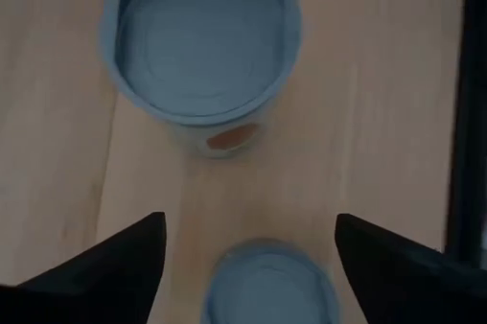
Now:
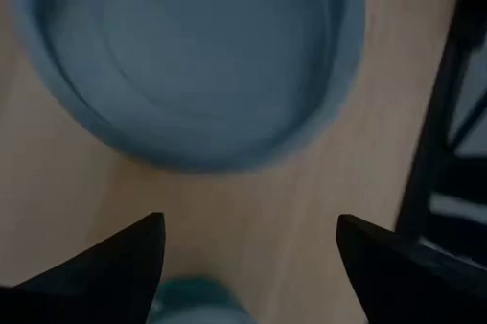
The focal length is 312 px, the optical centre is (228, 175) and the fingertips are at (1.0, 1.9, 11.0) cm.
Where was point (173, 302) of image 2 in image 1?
[242, 254]
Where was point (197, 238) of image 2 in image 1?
[258, 208]
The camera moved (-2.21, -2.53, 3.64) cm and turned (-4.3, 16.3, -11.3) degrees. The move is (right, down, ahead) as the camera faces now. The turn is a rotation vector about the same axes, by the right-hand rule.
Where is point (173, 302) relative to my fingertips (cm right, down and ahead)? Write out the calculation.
Same point in image 1: (242, 254)
Lens distortion: small
With the camera's turn undone = (242, 254) rotated by (4.3, -16.3, 11.3) degrees = (139, 224)
Shift in y = 224 - 302 = -78 px
Pixels from centre = 224 - 175 = 49 px
Depth = (focal length * move down - pixels from centre * move ahead) / shift = (312 * (-2.53) - 49 * 3.64) / (-78) = (-789.36 - 178.36) / (-78) = -967.72 / (-78) = 12.4 cm
Right of the camera = (x - centre x) * depth / focal length = (173 - 228) * 12.4 / 312 = -2.2 cm
Down from the camera = (y - centre y) * depth / focal length = (302 - 175) * 12.4 / 312 = 5.0 cm
Offset = (right, down, depth) - fingertips = (-2.2, 5.0, 12.4) - (1.0, 1.9, 11.0) = (-3.2, 3.1, 1.4) cm
Between the fingers? no
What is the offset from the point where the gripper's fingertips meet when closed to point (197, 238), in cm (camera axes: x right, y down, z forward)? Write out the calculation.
Same point in image 1: (258, 208)
Lens distortion: small
With the camera's turn undone = (258, 208) rotated by (4.3, -16.3, 11.3) degrees = (164, 181)
Shift in y = 181 - 238 = -57 px
Pixels from centre = 181 - 175 = 6 px
Depth = (focal length * move down - pixels from centre * move ahead) / shift = (312 * (-2.53) - 6 * 3.64) / (-57) = (-789.36 - 21.84) / (-57) = -811.2 / (-57) = 14.2 cm
Right of the camera = (x - centre x) * depth / focal length = (197 - 228) * 14.2 / 312 = -1.4 cm
Down from the camera = (y - centre y) * depth / focal length = (238 - 175) * 14.2 / 312 = 2.9 cm
Offset = (right, down, depth) - fingertips = (-1.4, 2.9, 14.2) - (1.0, 1.9, 11.0) = (-2.4, 1.0, 3.2) cm
Between the fingers? no
